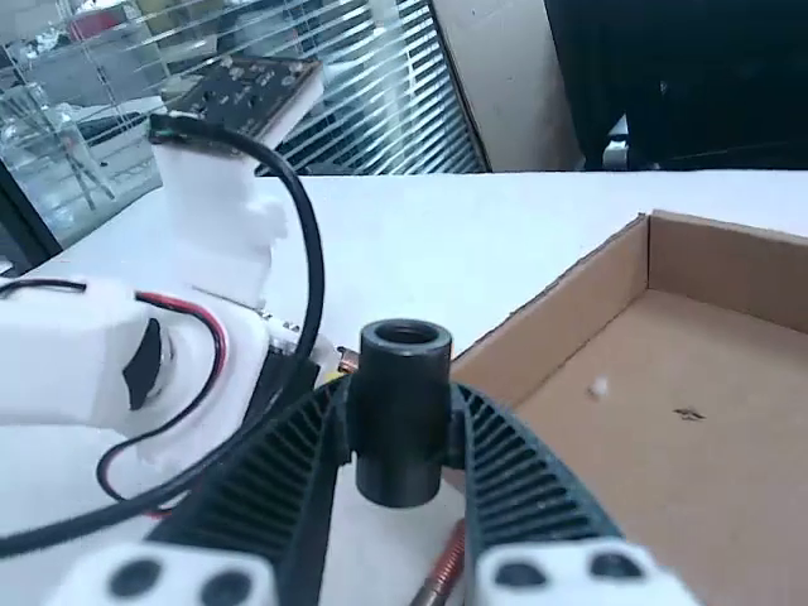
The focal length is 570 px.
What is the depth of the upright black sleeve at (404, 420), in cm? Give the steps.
Real span ~ 3.9 cm
Edges: (404, 318), (404, 508)
Apparent span = 508 - 318 = 190 px
Distance from the camera = focal length * real span / apparent span = 570 * 3.9 / 190 = 11.7 cm
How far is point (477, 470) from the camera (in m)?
0.096
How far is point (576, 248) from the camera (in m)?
0.328
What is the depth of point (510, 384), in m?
0.231
